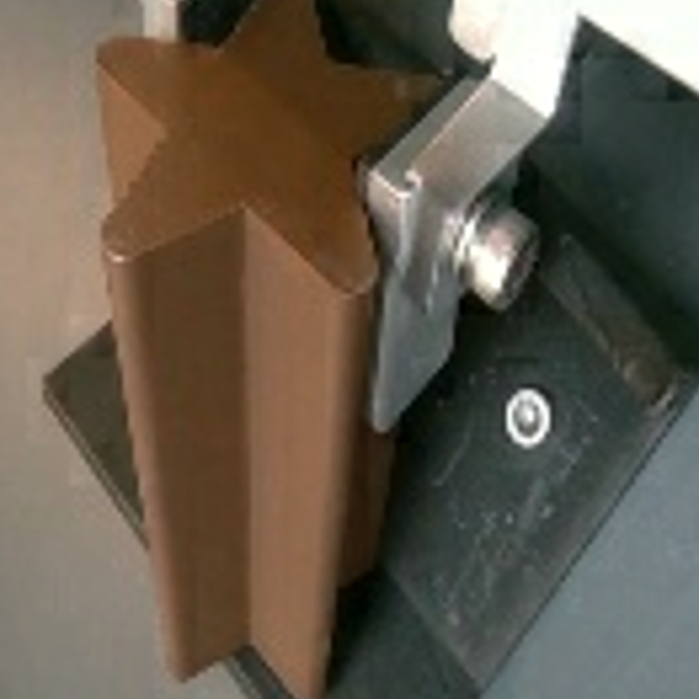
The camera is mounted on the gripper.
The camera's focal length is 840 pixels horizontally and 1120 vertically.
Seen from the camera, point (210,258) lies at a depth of 11.9 cm.
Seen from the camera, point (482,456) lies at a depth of 19.3 cm.
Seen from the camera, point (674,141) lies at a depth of 18.2 cm.
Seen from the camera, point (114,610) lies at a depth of 25.2 cm.
